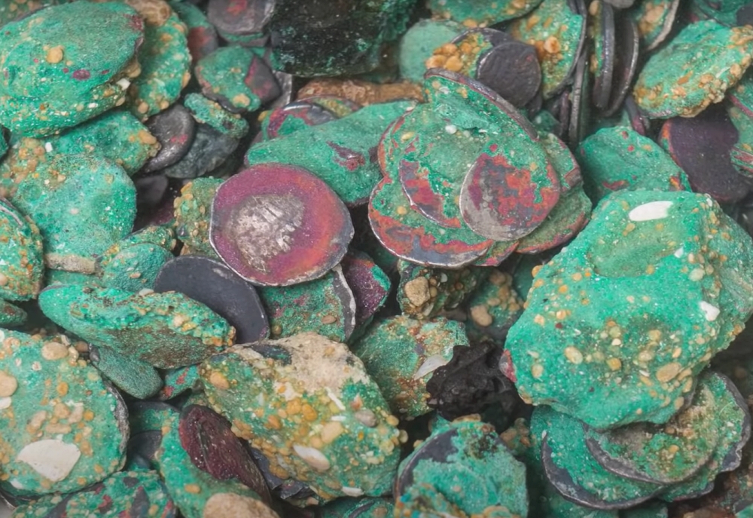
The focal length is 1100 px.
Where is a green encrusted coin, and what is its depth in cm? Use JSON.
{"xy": [308, 413], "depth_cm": 14.1}
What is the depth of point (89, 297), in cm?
14.6
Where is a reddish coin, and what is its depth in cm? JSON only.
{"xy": [278, 225], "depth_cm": 15.1}
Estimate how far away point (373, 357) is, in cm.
15.5
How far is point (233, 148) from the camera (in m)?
0.169
